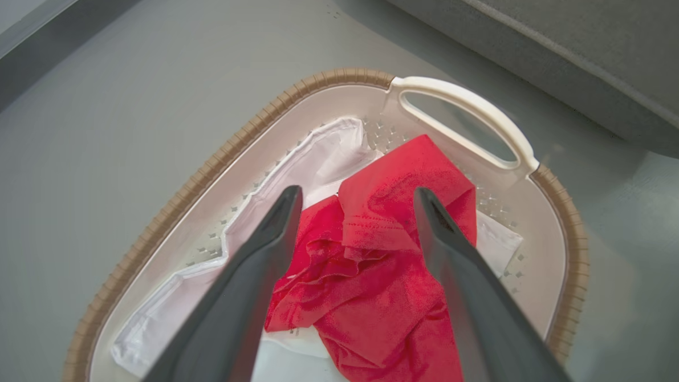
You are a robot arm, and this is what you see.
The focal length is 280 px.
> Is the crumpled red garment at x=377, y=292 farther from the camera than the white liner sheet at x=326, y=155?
No.
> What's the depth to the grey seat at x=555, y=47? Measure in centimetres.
That's 25.8 cm.
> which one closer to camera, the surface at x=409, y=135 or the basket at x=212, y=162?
The basket at x=212, y=162, by the look of it.
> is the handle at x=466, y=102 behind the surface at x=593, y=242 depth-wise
No.
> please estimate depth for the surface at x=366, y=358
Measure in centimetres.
The depth is 19.9 cm.
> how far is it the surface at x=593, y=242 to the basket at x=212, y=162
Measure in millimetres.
~425 mm
